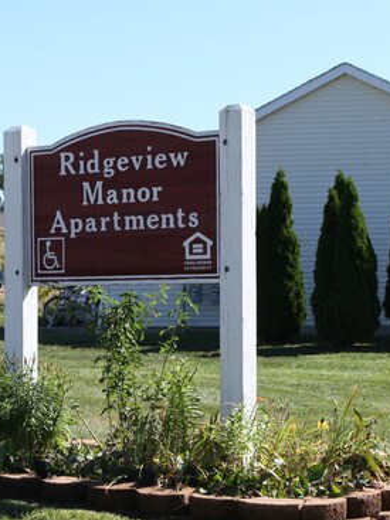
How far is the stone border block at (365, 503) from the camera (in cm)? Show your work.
Edge pixels: (346, 503), (381, 503)
Physical size ≈ 20.9 cm
Size in the image = 381 - 346 = 35 px
Focal length ≈ 1190 px
Distance from the camera = focal length × physical size / size in the image = 1190 × 20.9 / 35 = 710.6 cm
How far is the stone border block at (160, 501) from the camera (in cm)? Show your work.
Edge pixels: (136, 502), (189, 503)
Physical size ≈ 32.1 cm
Size in the image = √((189 - 136)² + (503 - 502)²) = 53 px
Distance from the camera = focal length × physical size / size in the image = 1190 × 32.1 / 53 = 720.7 cm
